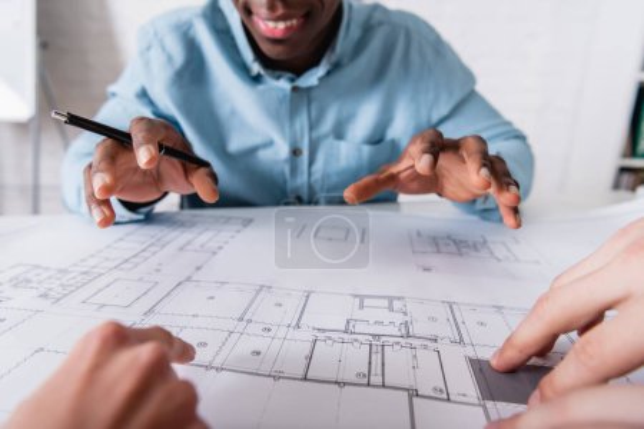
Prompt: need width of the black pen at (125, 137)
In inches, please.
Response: 0.4 inches

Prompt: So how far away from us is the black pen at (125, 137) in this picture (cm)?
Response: 54.2 centimetres

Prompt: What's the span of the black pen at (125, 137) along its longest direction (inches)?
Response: 5.3 inches

